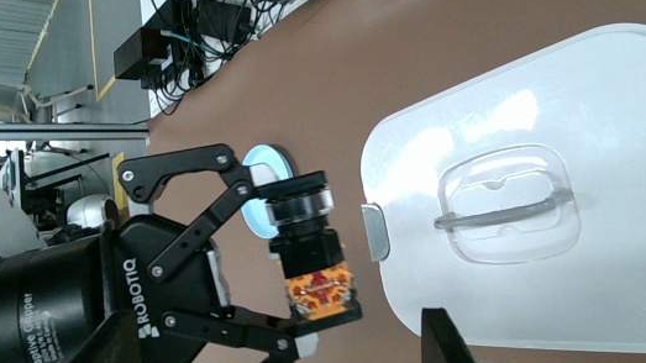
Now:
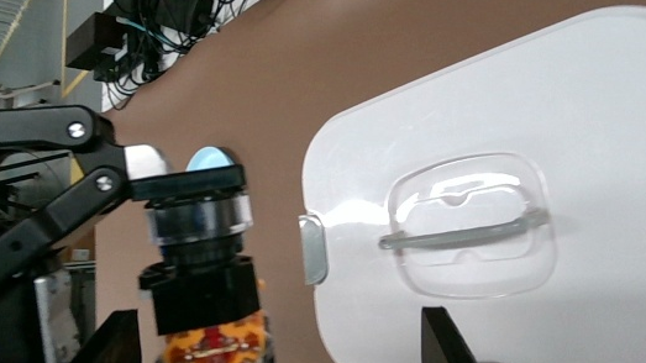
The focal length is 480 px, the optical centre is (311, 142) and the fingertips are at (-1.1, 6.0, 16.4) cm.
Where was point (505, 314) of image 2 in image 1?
[541, 274]
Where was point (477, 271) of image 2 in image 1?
[517, 241]
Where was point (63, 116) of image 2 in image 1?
[214, 151]
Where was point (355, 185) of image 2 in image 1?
[408, 177]
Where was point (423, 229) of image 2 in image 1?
[469, 210]
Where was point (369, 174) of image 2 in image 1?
[420, 167]
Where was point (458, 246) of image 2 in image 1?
[500, 222]
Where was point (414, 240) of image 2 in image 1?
[463, 220]
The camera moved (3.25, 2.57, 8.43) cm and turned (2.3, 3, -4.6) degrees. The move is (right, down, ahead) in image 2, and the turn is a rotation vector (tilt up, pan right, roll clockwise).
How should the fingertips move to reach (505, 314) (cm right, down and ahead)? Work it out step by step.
Match in image 1: (541, 274)
Lens distortion: small
With the camera's turn undone = (541, 274) rotated by (-2.3, -3, 4.6) degrees = (502, 309)
Shift in y = 309 − 314 = -5 px, too small to triangulate
Depth ≈ 31.6 cm
Right of the camera = (x − centre x) × depth / focal length = (505 − 311) × 31.6 / 480 = 12.8 cm
Down from the camera = (y − centre y) × depth / focal length = (314 − 142) × 31.6 / 480 = 11.3 cm
From the fingertips = (right, down, depth) − fingertips = (12.8, 11.3, 31.6) − (-1.1, 6.0, 16.4) = (13.9, 5.3, 15.2) cm
Between the fingers? no
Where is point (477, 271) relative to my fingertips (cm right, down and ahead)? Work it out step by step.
Match in image 1: (517, 241)
Lens distortion: small
With the camera's turn undone = (517, 241) rotated by (-2.3, -3, 4.6) degrees = (481, 274)
Shift in x = 481 − 477 = 4 px, too small to triangulate
Depth ≈ 33.3 cm
Right of the camera = (x − centre x) × depth / focal length = (477 − 311) × 33.3 / 480 = 11.5 cm
Down from the camera = (y − centre y) × depth / focal length = (271 − 142) × 33.3 / 480 = 8.9 cm
From the fingertips = (right, down, depth) − fingertips = (11.5, 8.9, 33.3) − (-1.1, 6.0, 16.4) = (12.6, 2.9, 16.9) cm
Between the fingers? no
